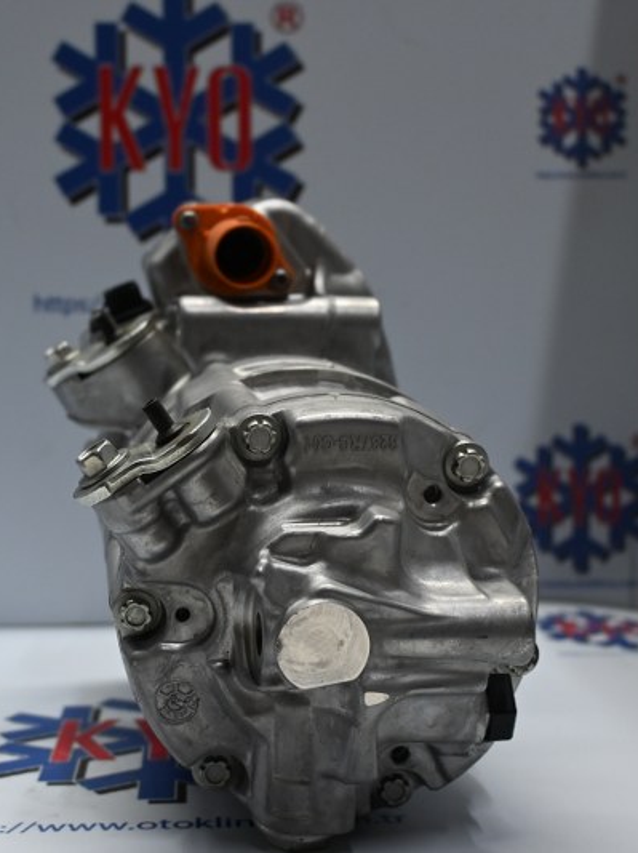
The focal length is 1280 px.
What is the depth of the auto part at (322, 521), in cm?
46.2
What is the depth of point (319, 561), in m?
0.39
